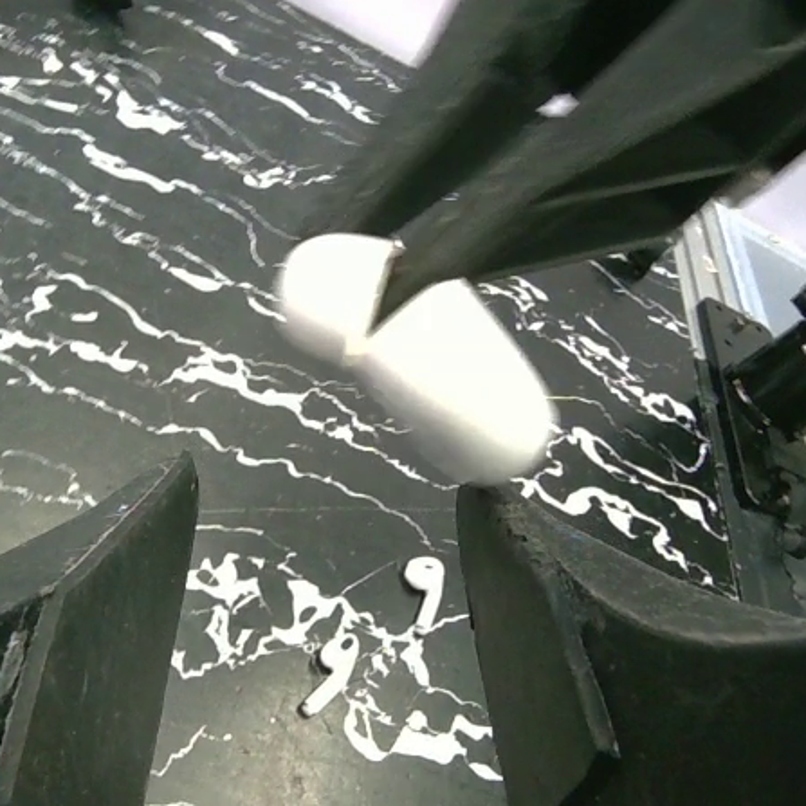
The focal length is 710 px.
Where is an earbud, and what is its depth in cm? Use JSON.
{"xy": [338, 653], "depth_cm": 27.5}
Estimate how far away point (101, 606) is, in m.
0.09
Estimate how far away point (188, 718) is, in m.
0.24
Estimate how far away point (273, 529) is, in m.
0.30
